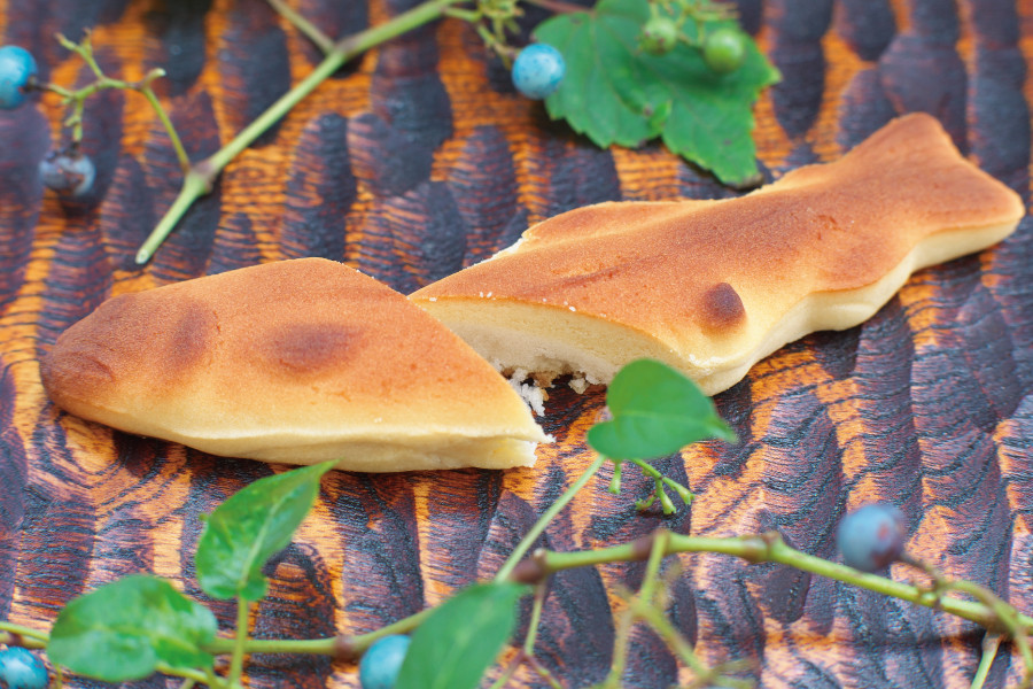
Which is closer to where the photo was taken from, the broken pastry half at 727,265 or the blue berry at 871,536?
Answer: the blue berry
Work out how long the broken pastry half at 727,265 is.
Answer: 8.1 centimetres
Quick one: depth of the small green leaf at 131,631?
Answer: 16.6 centimetres
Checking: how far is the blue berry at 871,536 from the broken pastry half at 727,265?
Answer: 5.5 centimetres
